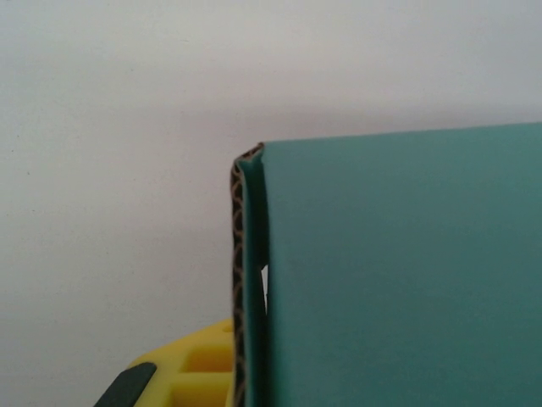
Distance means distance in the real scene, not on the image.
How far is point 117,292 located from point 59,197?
0.055 m

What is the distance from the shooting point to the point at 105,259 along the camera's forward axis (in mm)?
148

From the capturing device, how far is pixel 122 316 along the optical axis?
14.0cm

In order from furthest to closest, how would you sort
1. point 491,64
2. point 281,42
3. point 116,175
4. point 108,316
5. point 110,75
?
point 491,64, point 281,42, point 110,75, point 116,175, point 108,316

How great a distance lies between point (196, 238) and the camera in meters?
0.158

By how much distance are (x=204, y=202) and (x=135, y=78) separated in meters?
0.088

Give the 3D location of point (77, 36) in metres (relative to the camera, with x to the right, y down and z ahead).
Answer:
(-0.114, -0.099, 0.196)

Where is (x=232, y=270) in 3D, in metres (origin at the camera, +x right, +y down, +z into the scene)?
(-0.016, 0.030, 0.150)

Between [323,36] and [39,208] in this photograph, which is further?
[323,36]

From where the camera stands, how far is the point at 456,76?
0.235 m

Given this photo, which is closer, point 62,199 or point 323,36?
point 62,199

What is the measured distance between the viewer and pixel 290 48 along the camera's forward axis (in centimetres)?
22.0

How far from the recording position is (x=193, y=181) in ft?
0.558

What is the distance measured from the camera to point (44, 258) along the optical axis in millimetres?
144

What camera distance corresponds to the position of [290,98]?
20.3cm

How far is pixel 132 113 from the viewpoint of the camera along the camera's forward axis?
0.593 feet

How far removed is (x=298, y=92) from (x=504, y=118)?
0.476 feet

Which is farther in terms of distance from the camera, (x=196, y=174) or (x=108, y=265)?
(x=196, y=174)

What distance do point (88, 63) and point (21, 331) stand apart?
0.145 m

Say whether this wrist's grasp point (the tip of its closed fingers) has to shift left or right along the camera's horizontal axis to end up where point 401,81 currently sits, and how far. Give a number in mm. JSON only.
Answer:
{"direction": "right", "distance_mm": 89}

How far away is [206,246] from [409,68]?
0.614 ft

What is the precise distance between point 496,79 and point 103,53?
10.58 inches

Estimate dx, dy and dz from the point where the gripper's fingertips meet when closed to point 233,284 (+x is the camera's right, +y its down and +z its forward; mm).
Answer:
(-18, 3, 61)

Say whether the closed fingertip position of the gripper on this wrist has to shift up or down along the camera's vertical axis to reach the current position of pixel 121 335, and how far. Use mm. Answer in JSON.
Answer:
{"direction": "down", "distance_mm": 20}

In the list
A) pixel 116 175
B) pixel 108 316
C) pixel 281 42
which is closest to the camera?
pixel 108 316

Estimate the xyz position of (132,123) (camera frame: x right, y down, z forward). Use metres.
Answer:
(-0.073, -0.043, 0.178)

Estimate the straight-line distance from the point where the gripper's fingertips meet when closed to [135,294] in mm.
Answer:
79
